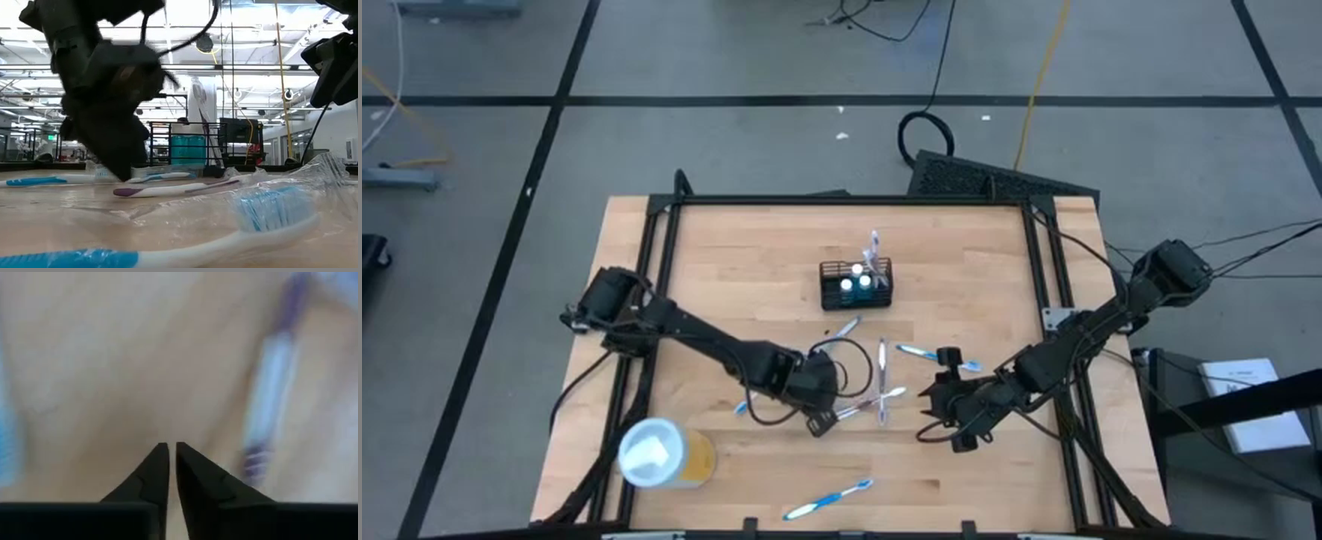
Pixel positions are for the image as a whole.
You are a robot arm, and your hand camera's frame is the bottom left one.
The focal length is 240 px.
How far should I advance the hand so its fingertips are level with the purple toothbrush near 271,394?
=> About 2.3 centimeters
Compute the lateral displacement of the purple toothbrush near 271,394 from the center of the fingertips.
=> 5.4 centimeters to the right
